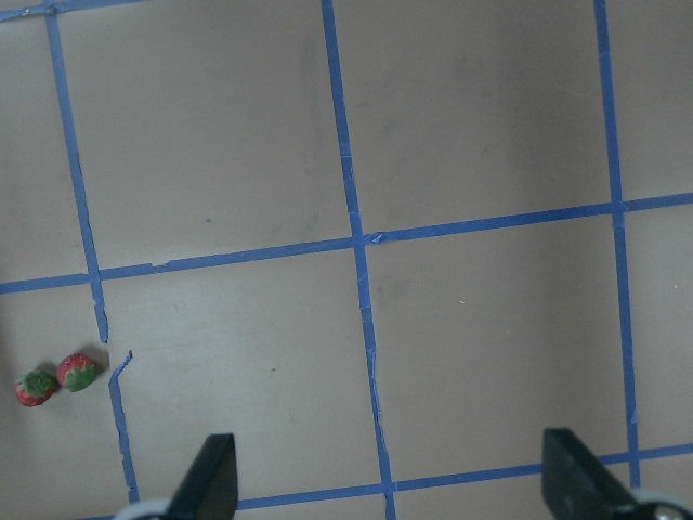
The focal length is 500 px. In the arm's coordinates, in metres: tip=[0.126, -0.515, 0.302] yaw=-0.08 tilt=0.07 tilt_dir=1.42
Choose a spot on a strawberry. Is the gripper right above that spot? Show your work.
Strawberry: at (37, 385)
Spot straight below the gripper: (363, 312)
Offset right in the picture ~ -0.291 m
Offset up in the picture ~ -0.055 m
Picture right, in the arm's axes = (cos(yaw), sin(yaw)) = (cos(-0.08), sin(-0.08)) = (0.997, -0.080)
Picture up, in the arm's axes = (-sin(yaw), cos(yaw)) = (0.080, 0.997)
Move = offset right * picture right + offset up * picture up = -0.291 * (0.997, -0.080) + (-0.055) * (0.080, 0.997) = (-0.295, -0.032) m
Target = tip + move = (0.126, -0.515) + (-0.295, -0.032) = (-0.169, -0.547) m
Distance to move = sqrt((-0.295)**2 + (-0.032)**2) = 0.297 m
Lined up (within 0.02 m)? 0.297 >= 0.02, so no
